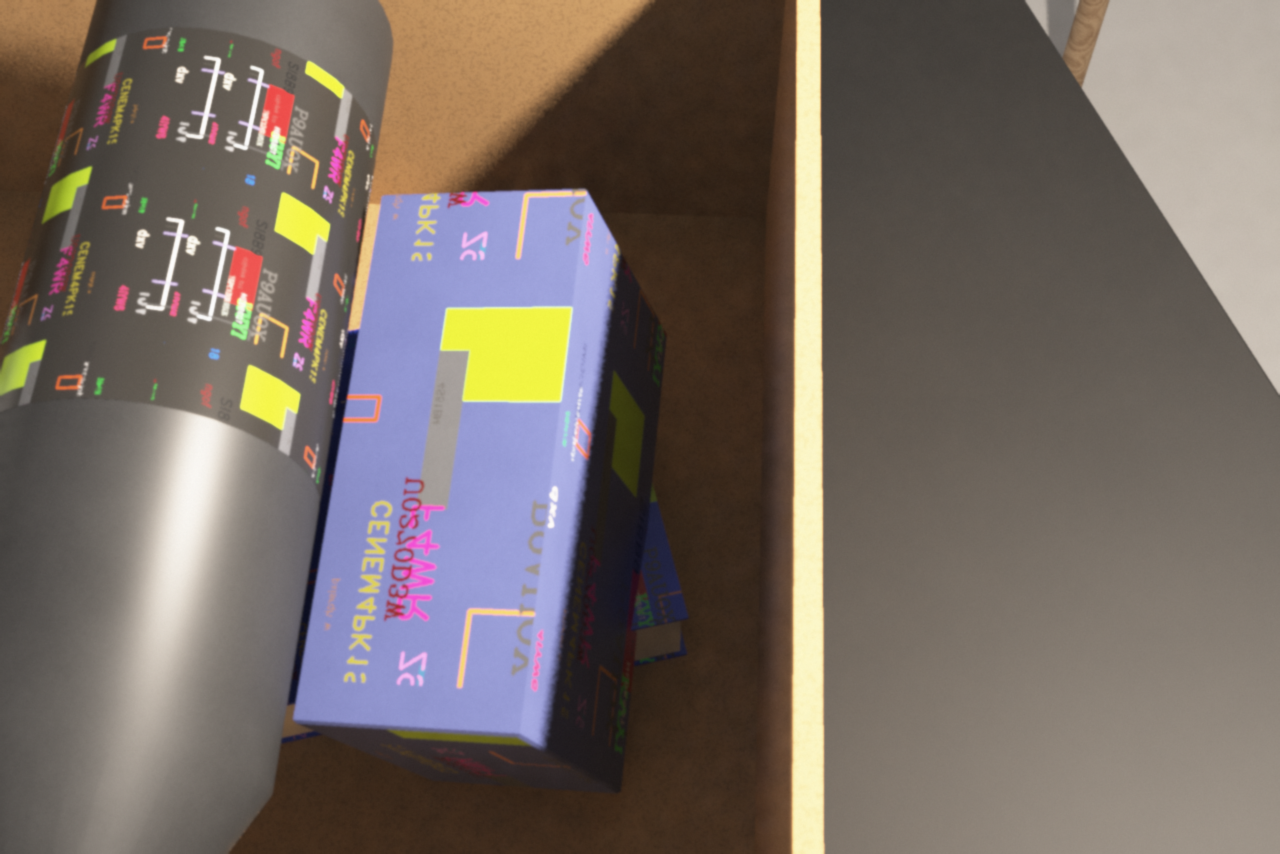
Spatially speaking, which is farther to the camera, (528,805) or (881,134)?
(881,134)

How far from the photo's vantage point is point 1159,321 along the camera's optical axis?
0.586 meters

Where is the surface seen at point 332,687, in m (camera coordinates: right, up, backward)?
(-0.078, -0.066, -0.408)

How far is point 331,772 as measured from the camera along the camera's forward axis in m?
0.499

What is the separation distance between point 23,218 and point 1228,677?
460mm

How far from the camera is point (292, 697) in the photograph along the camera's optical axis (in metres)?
0.481

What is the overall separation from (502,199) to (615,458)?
0.082 meters

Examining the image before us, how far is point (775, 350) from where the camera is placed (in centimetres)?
48.2

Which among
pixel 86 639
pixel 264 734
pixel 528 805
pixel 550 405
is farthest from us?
pixel 528 805

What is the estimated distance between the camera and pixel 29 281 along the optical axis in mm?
413

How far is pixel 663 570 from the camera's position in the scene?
50.1 cm

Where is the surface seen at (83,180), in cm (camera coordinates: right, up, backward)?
(-14.4, 6.4, -41.9)

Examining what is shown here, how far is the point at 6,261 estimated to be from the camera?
23.70 inches

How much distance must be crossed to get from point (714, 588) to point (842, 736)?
0.063 metres

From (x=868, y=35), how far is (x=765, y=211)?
0.108 meters

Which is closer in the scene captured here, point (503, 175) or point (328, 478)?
point (328, 478)

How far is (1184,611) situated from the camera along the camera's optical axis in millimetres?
527
